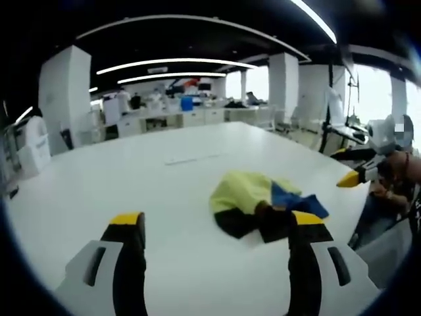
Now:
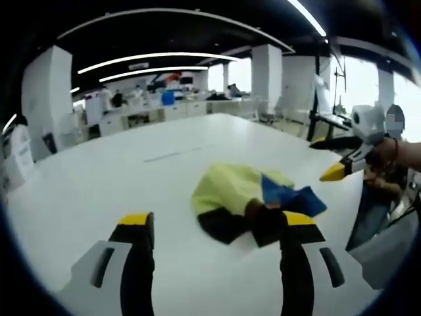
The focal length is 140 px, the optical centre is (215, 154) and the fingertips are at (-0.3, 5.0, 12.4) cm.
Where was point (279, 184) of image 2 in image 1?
[287, 191]
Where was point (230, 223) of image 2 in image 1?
[241, 222]
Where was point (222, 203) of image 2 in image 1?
[236, 204]
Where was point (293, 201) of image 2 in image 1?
[298, 206]
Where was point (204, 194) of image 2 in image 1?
[221, 196]
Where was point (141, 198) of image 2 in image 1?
[156, 199]
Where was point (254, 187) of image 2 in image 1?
[264, 192]
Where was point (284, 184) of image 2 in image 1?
[291, 191]
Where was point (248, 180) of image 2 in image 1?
[261, 186]
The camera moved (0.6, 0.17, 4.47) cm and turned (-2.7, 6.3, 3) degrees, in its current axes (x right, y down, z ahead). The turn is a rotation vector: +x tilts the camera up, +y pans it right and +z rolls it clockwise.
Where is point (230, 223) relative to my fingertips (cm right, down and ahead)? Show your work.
In image 1: (241, 222)
Lens distortion: too large to triangulate
Depth ≈ 23.7 cm
Right of the camera ≈ 2.7 cm
Down from the camera ≈ 12.7 cm
Offset = (right, down, depth) − fingertips = (2.7, 12.7, 23.7) − (-0.3, 5.0, 12.4) = (3.0, 7.7, 11.3) cm
Between the fingers? no
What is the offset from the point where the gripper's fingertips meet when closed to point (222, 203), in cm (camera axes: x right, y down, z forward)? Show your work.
In image 1: (236, 204)
Lens distortion: small
Corrected for the turn = (236, 204) rotated by (2.7, -6.3, -3) degrees = (223, 195)
Disparity in y = 195 − 203 = -8 px, too small to triangulate
Depth ≈ 24.1 cm
Right of the camera ≈ 1.1 cm
Down from the camera ≈ 8.6 cm
Offset = (right, down, depth) − fingertips = (1.1, 8.6, 24.1) − (-0.3, 5.0, 12.4) = (1.4, 3.6, 11.7) cm
Between the fingers? no
